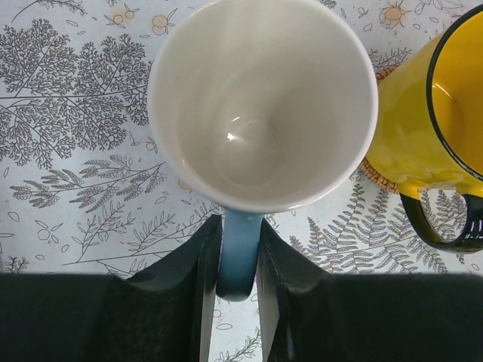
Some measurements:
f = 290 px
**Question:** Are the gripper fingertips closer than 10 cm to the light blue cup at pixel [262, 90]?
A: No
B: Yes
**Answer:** B

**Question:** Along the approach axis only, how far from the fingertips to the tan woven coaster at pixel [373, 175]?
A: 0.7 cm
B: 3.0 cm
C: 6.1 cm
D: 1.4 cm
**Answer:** C

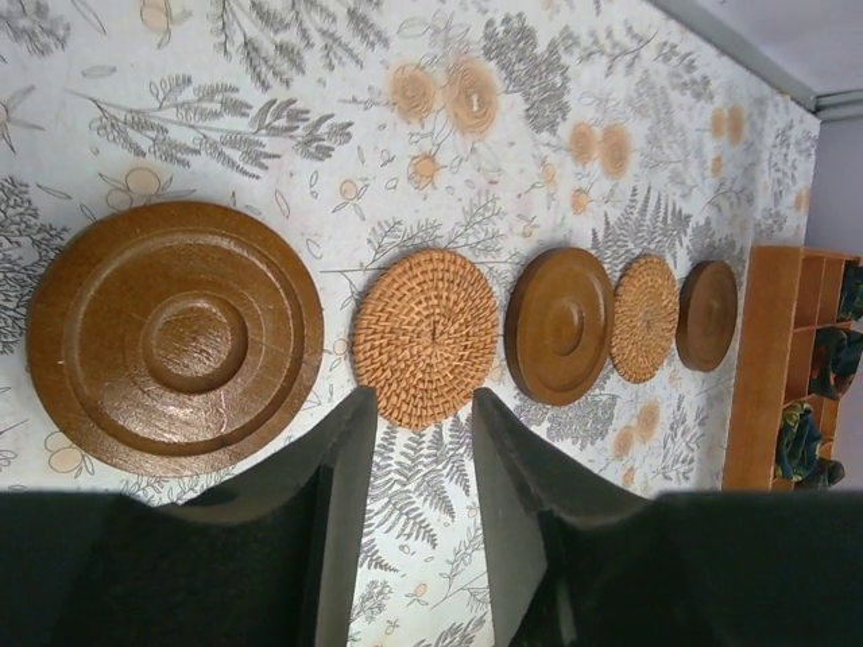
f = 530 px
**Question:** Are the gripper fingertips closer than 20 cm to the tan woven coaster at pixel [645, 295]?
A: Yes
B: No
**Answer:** B

